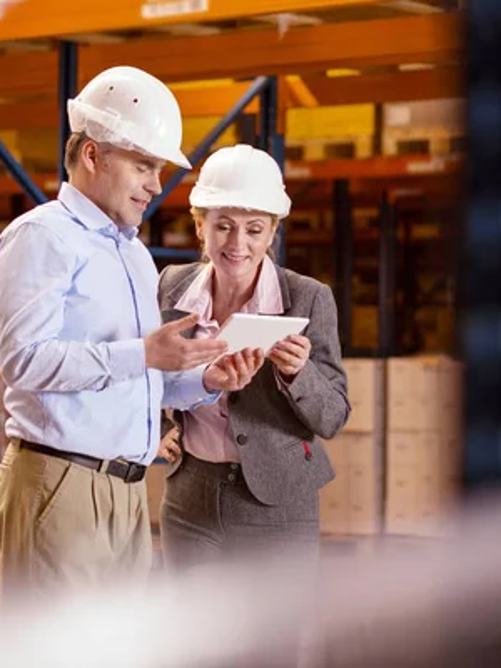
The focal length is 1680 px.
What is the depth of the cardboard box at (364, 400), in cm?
881.2
